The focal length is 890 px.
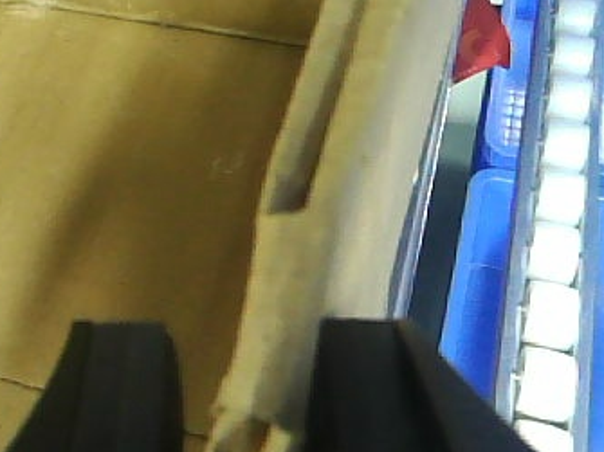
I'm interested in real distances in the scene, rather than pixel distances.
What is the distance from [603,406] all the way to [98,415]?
924 mm

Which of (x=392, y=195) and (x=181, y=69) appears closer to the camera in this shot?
(x=392, y=195)

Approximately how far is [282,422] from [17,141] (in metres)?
0.263

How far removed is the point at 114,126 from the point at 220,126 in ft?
0.137

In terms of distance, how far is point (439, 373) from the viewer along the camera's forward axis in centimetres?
9.9

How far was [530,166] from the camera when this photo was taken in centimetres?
49.6

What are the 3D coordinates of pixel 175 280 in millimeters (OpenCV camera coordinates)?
(-44, 19, 304)

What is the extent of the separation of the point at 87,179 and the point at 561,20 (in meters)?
0.339

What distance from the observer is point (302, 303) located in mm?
97

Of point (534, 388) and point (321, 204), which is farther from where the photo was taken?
point (534, 388)

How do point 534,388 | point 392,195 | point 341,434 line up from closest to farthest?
point 341,434 → point 392,195 → point 534,388

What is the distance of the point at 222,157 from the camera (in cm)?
32.1

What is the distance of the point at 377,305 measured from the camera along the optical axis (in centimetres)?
17.5

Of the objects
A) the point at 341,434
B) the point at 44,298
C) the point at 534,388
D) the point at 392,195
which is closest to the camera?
the point at 341,434

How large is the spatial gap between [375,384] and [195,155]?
0.233m

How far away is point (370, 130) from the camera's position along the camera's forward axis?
0.335 feet

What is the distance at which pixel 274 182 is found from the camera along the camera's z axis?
9.8cm

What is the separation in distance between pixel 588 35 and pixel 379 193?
44.3 centimetres

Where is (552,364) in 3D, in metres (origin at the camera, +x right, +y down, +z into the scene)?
(0.122, 0.067, 0.450)

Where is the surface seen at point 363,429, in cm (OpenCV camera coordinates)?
(0.6, 2.1, 9.2)

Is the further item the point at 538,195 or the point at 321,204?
the point at 538,195

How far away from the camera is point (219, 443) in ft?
0.306

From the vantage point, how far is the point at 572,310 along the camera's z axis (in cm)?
46.4
